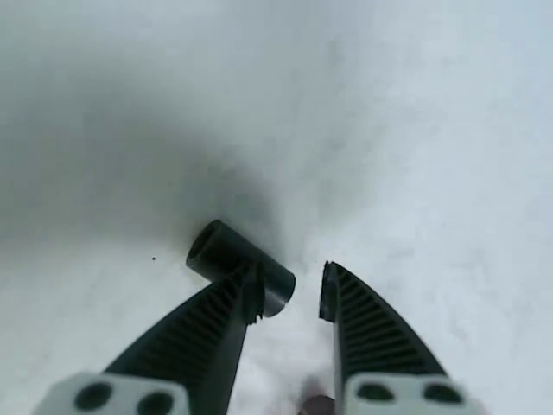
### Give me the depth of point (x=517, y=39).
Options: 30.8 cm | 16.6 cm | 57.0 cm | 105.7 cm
16.6 cm

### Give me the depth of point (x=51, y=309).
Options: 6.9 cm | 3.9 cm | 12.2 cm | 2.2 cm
12.2 cm

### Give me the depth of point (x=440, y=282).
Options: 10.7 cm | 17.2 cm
17.2 cm

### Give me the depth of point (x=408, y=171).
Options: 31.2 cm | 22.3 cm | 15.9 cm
15.9 cm

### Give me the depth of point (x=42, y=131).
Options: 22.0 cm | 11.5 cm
11.5 cm

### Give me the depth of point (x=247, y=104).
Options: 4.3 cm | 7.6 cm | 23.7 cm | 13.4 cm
13.4 cm

